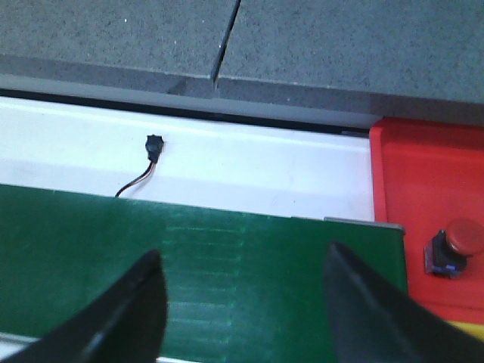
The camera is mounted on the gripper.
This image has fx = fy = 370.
For the fingertips to be even with the red tray at 423,174, the arm must advance 329 mm.
With the gripper as reference, the red tray at 423,174 sits to the right.
The forward offset of the belt at 227,264 from the gripper's fingertips along the gripper's axis is 194 mm.
To grasp the belt at 227,264, the jaws have to slide left.
